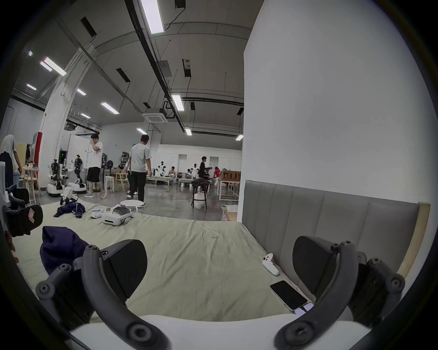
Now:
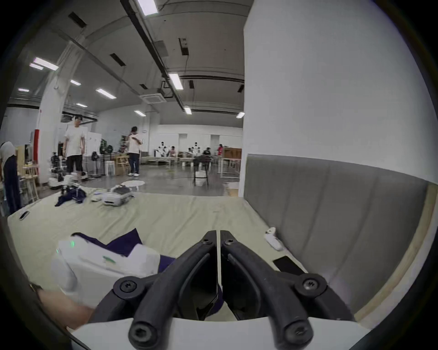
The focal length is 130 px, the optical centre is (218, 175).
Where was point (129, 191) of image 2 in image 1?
[128, 211]
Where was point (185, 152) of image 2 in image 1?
[184, 173]
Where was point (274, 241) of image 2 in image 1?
[272, 267]
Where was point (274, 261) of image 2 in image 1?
[271, 286]
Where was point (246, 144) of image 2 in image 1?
[245, 168]
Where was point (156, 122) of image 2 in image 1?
[157, 141]
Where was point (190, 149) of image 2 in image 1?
[189, 170]
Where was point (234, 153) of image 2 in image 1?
[233, 176]
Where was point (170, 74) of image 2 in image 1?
[172, 94]
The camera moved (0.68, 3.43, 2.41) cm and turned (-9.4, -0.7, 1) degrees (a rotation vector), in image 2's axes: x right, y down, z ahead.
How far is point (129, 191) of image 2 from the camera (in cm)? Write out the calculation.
Match in image 1: (128, 211)
Lens distortion: too large to triangulate
Estimated depth ≈ 85.6 cm
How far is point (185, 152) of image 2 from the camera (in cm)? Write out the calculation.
Match in image 1: (184, 173)
Lens distortion: small
With the camera's turn undone = (184, 173) rotated by (9.4, 0.7, -1) degrees = (185, 152)
Disparity in x = 185 - 185 = 0 px, too small to triangulate
Estimated depth ≈ 652.8 cm
